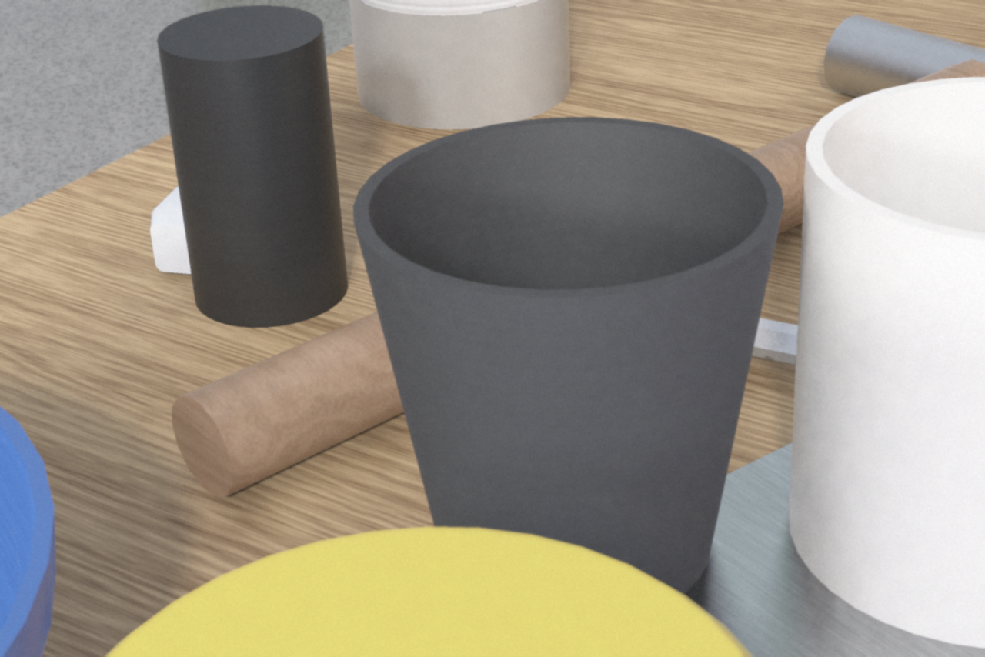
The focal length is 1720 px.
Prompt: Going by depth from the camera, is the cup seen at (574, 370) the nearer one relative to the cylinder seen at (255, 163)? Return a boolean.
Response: True

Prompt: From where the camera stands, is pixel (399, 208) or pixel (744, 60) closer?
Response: Pixel (399, 208).

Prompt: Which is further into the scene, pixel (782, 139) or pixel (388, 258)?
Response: Pixel (782, 139).

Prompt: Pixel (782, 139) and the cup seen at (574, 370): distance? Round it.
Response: 22 centimetres.

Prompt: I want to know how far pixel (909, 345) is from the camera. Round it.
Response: 31 centimetres.

